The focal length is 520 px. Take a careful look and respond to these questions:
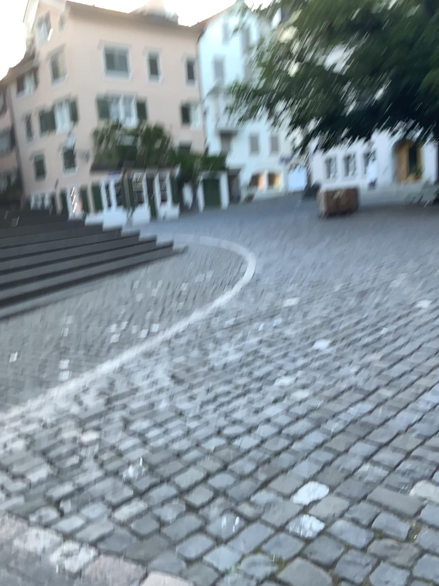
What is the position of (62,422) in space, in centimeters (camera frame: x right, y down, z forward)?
(-99, 81, 327)

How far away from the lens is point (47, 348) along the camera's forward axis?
4535 millimetres

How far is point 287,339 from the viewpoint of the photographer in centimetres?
439

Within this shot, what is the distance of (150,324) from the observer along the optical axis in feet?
16.0

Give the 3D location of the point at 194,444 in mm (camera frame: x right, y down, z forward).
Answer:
(-137, 817, 2827)

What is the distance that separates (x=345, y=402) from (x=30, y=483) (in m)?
1.81

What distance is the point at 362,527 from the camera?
2.04m

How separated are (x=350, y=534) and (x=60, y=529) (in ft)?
3.85

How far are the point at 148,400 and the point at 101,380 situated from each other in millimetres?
539

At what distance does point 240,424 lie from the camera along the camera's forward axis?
3006mm

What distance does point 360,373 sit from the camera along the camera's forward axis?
356 cm

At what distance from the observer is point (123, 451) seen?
283 cm

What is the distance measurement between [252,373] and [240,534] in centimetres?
172

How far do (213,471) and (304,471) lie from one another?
434 millimetres

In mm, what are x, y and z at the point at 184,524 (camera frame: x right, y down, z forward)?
(-146, 964, 2184)

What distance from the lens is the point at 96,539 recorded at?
2088mm

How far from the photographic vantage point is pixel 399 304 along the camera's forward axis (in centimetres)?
485

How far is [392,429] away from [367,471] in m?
0.42
